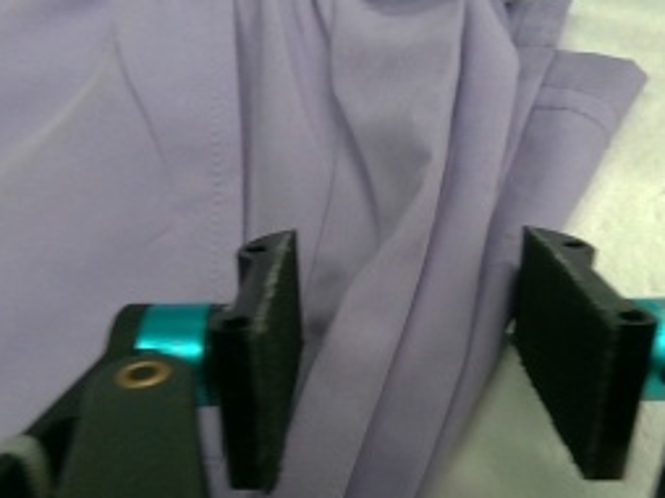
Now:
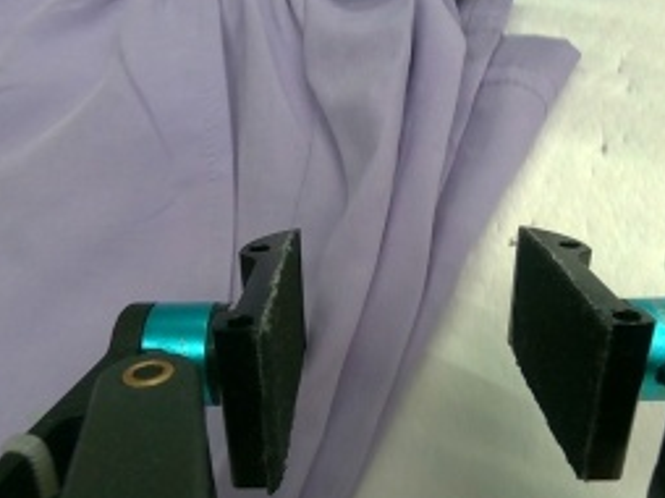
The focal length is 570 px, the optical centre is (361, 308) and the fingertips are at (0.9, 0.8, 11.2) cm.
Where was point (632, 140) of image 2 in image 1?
out of view
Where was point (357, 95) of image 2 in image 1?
[394, 118]
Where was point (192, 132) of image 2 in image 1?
[197, 145]
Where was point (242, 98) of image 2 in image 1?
[255, 110]
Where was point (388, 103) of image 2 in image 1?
[432, 130]
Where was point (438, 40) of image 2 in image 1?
[488, 55]
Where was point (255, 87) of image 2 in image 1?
[272, 99]
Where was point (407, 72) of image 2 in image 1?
[454, 92]
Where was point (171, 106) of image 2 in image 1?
[173, 115]
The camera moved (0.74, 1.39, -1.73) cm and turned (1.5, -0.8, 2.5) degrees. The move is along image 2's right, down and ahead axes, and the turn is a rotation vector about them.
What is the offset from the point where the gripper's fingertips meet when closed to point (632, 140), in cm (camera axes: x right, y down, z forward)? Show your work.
Match in image 1: out of view, so can't triangulate
Estimated depth ≈ 13.5 cm
Right of the camera = (x − centre x) × depth ÷ focal length = (632 − 361) × 13.5 ÷ 570 = 6.4 cm
Down from the camera = (y − centre y) × depth ÷ focal length = (140 − 308) × 13.5 ÷ 570 = -4.0 cm
Offset = (right, down, depth) − fingertips = (6.4, -4.0, 13.5) − (0.9, 0.8, 11.2) = (5.5, -4.8, 2.3) cm
Would the fingertips close on that exact spot? no
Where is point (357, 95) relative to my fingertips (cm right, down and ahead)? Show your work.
Match in image 1: (394, 118)
Lens distortion: small
With the camera's turn undone = (394, 118) rotated by (-1.5, 0.8, -2.5) degrees = (394, 133)
Parallax in y = 133 − 95 = 38 px
Pixels from centre = 133 − 308 = -175 px
Depth = (focal length × move down − pixels from centre × move ahead) ÷ parallax = (570 × 1.39 − (-175) × (-1.73)) ÷ 38 = (792.3 − 302.75) ÷ 38 = 489.55 ÷ 38 = 12.9 cm
Right of the camera = (x − centre x) × depth ÷ focal length = (357 − 361) × 12.9 ÷ 570 = -0.1 cm
Down from the camera = (y − centre y) × depth ÷ focal length = (95 − 308) × 12.9 ÷ 570 = -4.8 cm
Offset = (right, down, depth) − fingertips = (-0.1, -4.8, 12.9) − (0.9, 0.8, 11.2) = (-1.0, -5.6, 1.7) cm
Would the fingertips close on that exact spot? no
